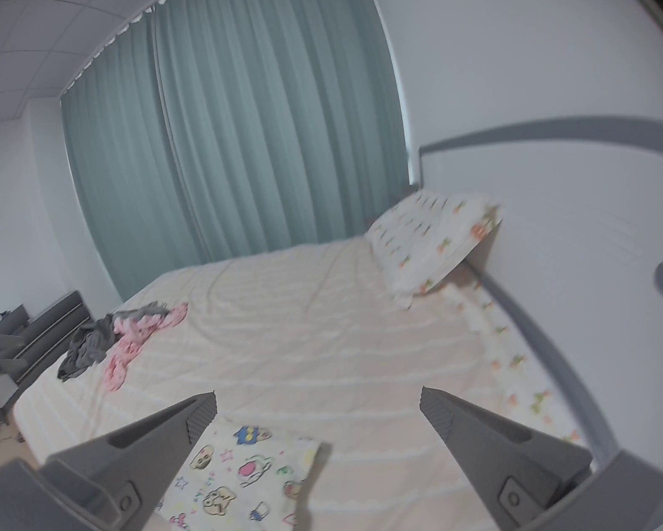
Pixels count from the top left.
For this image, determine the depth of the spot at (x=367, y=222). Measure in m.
1.64 meters
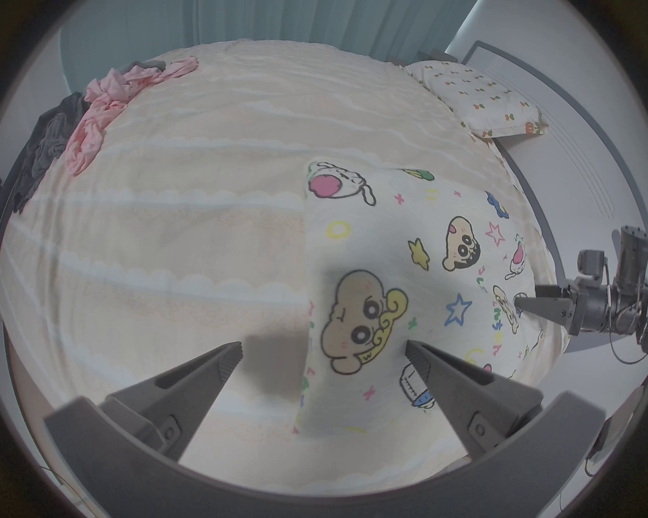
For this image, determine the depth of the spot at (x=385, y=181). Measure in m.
0.11 meters
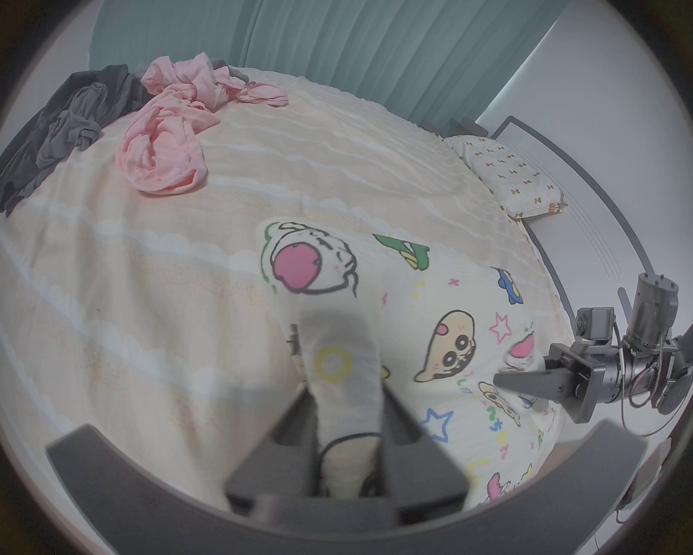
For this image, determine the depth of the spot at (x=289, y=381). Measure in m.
0.09 meters
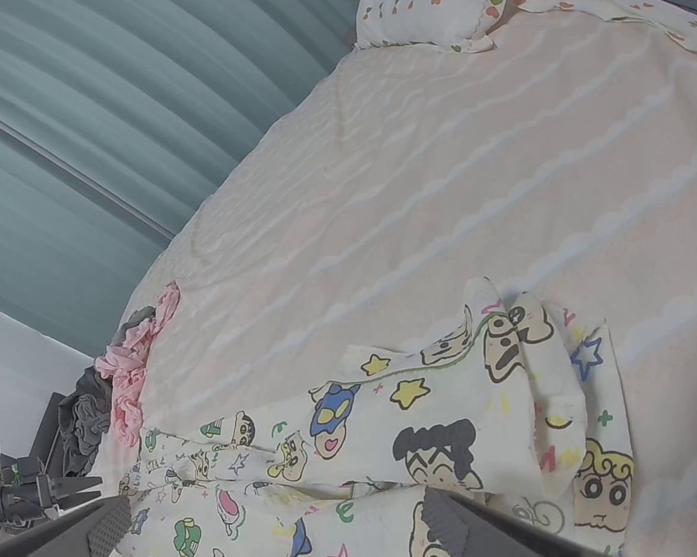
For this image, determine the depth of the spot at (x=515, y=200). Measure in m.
0.26 meters
